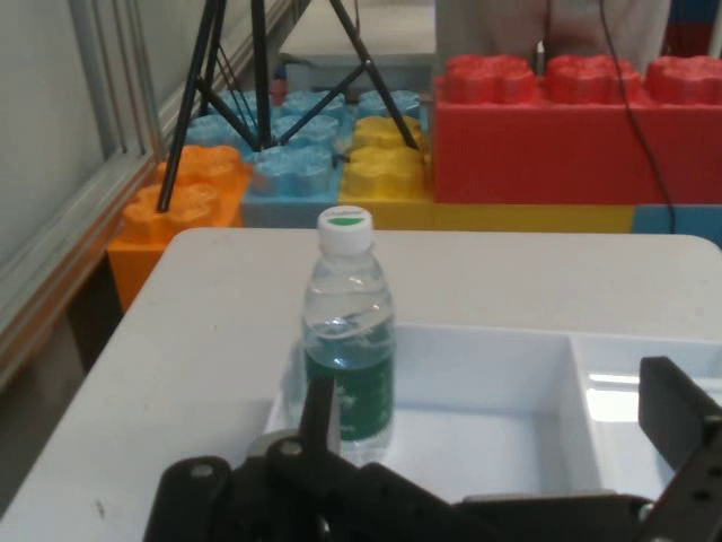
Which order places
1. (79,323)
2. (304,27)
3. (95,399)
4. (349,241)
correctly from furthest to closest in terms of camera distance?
(304,27) > (79,323) > (95,399) > (349,241)

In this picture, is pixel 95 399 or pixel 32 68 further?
pixel 32 68

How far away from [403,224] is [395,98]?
0.37 metres

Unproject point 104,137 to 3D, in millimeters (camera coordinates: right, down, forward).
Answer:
(-409, -210, 1091)

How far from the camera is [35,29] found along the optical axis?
916 millimetres

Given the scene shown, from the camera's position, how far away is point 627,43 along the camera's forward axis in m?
1.09

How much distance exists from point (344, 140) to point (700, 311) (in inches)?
28.46

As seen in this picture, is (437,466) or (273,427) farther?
(437,466)

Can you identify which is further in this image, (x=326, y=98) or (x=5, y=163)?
(x=326, y=98)

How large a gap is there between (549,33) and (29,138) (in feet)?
2.56

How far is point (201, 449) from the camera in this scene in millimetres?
500

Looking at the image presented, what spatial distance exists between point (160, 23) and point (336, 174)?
1.652 ft

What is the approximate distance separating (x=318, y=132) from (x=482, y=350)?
766 millimetres

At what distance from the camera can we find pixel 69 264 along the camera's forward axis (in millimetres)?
831

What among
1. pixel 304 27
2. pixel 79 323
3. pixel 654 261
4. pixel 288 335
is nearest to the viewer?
pixel 288 335

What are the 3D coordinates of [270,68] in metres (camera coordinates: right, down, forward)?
(-0.277, -0.609, 2.071)

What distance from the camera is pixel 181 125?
0.93 metres

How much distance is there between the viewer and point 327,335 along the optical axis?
0.41m

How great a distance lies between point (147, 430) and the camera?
1.697 feet

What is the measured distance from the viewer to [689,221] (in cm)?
104.1

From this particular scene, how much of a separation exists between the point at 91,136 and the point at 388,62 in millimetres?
645

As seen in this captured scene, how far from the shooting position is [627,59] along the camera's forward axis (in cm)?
110.0

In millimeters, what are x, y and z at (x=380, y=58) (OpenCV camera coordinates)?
(40, -444, 1437)
